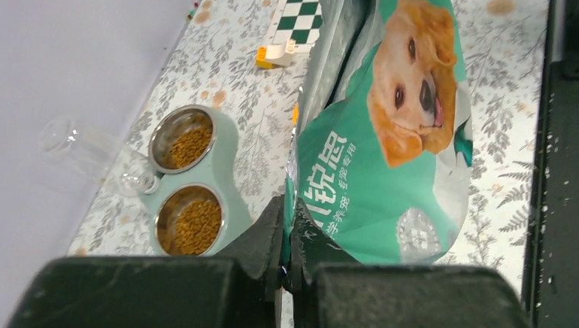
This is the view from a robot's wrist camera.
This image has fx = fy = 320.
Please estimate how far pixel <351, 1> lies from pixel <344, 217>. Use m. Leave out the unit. 0.108
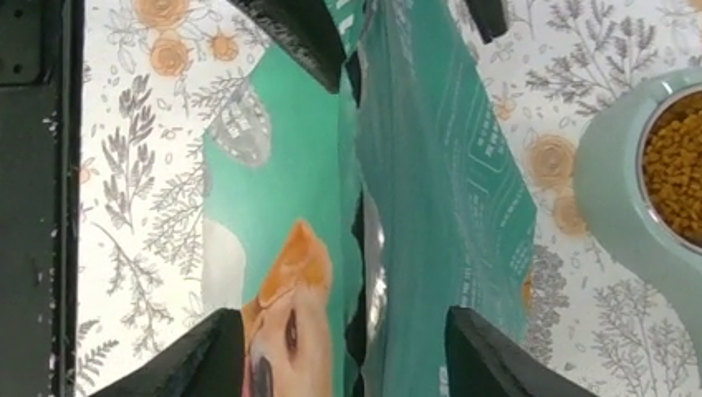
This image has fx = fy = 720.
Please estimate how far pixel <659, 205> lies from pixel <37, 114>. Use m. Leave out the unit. 0.436
